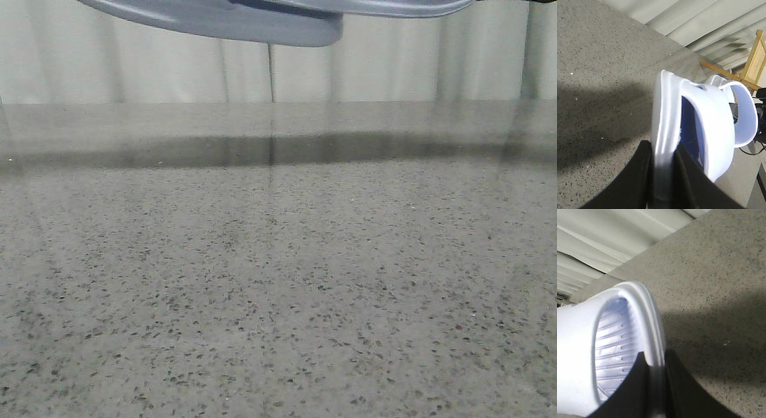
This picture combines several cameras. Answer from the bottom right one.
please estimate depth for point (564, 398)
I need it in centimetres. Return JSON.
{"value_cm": 13.2}
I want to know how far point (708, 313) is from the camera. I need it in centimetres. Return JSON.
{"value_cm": 32.2}
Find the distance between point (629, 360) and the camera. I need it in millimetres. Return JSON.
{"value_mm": 154}
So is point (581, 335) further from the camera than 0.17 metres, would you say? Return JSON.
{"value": false}
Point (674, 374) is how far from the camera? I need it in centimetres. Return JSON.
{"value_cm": 8.7}
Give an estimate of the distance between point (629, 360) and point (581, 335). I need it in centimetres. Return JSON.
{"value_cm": 4.2}
